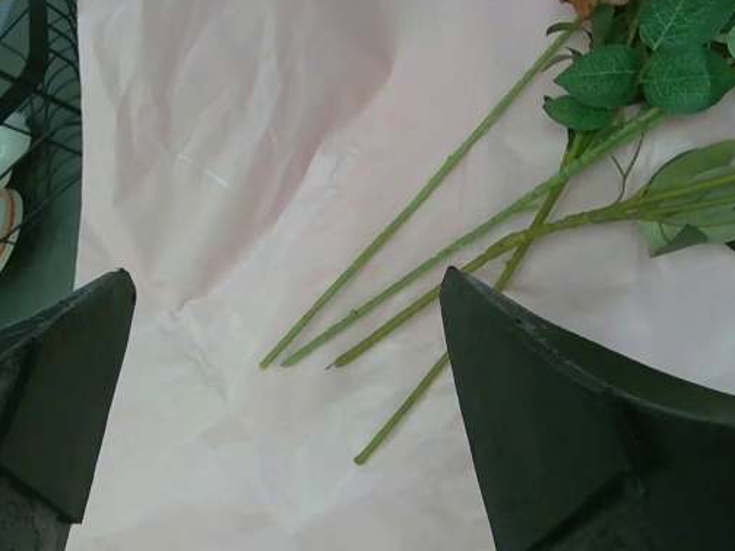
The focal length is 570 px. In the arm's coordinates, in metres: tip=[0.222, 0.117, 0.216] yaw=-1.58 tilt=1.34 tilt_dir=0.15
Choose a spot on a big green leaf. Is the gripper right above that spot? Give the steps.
Big green leaf: pixel (691, 3)
Where the gripper would land: (496, 373)
Offset right in the picture ≈ 0.128 m
Offset up in the picture ≈ 0.155 m
Picture right, in the arm's axes = (cos(yaw), sin(yaw)) = (cos(-1.58), sin(-1.58)) = (-0.009, -1.000)
Picture up, in the arm's axes = (-sin(yaw), cos(yaw)) = (1.000, -0.009)
Move = offset right * picture right + offset up * picture up = 0.128 * (-0.009, -1.000) + 0.155 * (1.000, -0.009) = (0.154, -0.129) m
Goal = tip + move = (0.222, 0.117) + (0.154, -0.129) = (0.376, -0.012) m
Length of the move = sqrt(0.154^2 + (-0.129)^2) = 0.201 m
Lined up (within 0.02 m)? 0.201 >= 0.02, so no
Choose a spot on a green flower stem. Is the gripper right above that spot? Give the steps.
Green flower stem: pixel (566, 35)
Where the gripper would land: (496, 373)
Offset right in the picture ≈ 0.070 m
Offset up in the picture ≈ 0.187 m
Picture right, in the arm's axes = (cos(yaw), sin(yaw)) = (cos(-1.58), sin(-1.58)) = (-0.009, -1.000)
Picture up, in the arm's axes = (-sin(yaw), cos(yaw)) = (1.000, -0.009)
Move = offset right * picture right + offset up * picture up = 0.070 * (-0.009, -1.000) + 0.187 * (1.000, -0.009) = (0.186, -0.072) m
Goal = tip + move = (0.222, 0.117) + (0.186, -0.072) = (0.408, 0.045) m
Length of the move = sqrt(0.186^2 + (-0.072)^2) = 0.199 m
Lined up (within 0.02 m)? 0.199 >= 0.02, so no
